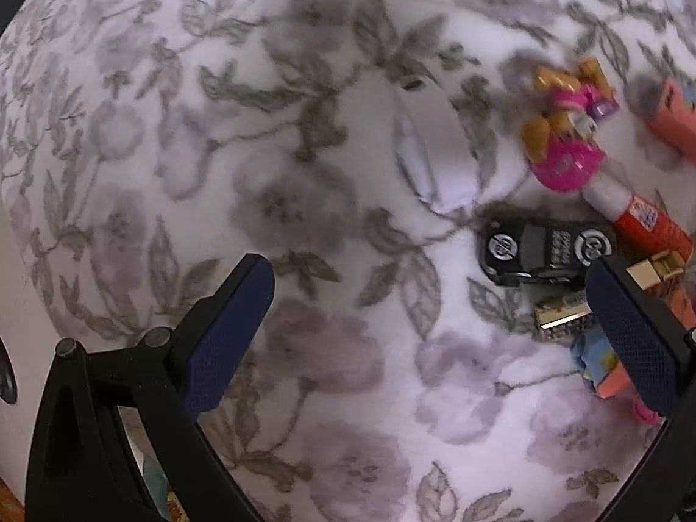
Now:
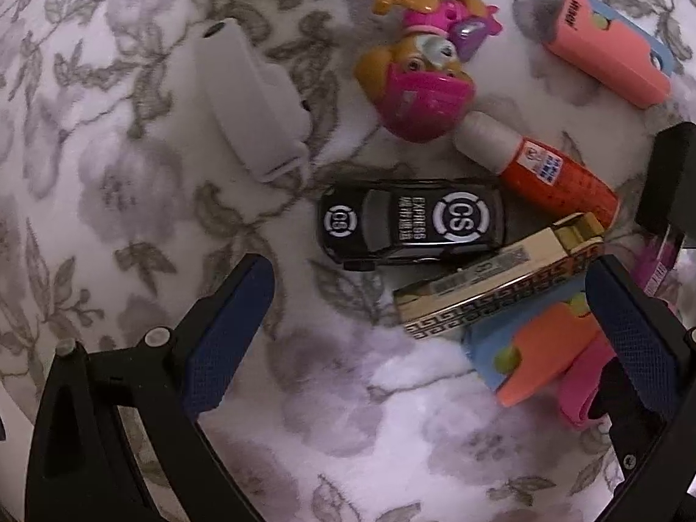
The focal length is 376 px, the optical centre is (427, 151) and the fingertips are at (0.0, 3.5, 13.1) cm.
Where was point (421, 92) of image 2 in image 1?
[573, 156]
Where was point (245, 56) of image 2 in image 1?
[451, 114]
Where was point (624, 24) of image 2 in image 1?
out of view
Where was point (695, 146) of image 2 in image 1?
out of view
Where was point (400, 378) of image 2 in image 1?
[521, 376]
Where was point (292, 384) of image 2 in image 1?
[433, 379]
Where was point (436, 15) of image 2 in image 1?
[578, 95]
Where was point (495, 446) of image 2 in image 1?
[581, 438]
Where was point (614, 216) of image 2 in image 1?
[689, 257]
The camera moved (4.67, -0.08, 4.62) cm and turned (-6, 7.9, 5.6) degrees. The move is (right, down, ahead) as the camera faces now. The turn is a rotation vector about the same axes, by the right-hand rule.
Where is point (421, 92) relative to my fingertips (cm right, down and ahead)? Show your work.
Same point in image 1: (573, 156)
Lens distortion: too large to triangulate
Depth by eye ~ 12.7 cm
Right of the camera = (x - centre x) * depth / focal length = (421 - 427) * 12.7 / 376 = -0.2 cm
Down from the camera = (y - centre y) * depth / focal length = (92 - 151) * 12.7 / 376 = -2.0 cm
Offset = (right, down, depth) - fingertips = (-0.2, -2.0, 12.7) - (0.0, 3.5, 13.1) = (-0.2, -5.5, -0.4) cm
Would the fingertips close on that exact spot? no
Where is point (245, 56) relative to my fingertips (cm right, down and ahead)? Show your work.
Same point in image 1: (451, 114)
Lens distortion: too large to triangulate
Depth by eye ~ 11.2 cm
Right of the camera ~ -6.1 cm
Down from the camera ~ -3.2 cm
Offset = (right, down, depth) - fingertips = (-6.1, -3.2, 11.2) - (0.0, 3.5, 13.1) = (-6.1, -6.7, -1.9) cm
Would the fingertips close on that exact spot? no
